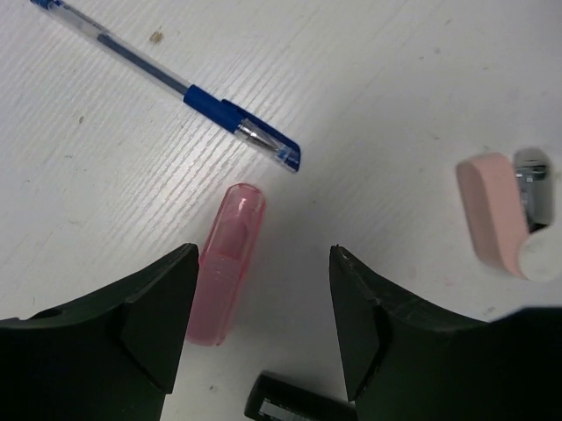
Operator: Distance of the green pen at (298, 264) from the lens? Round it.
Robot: no green pen visible
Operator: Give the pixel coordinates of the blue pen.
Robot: (176, 83)
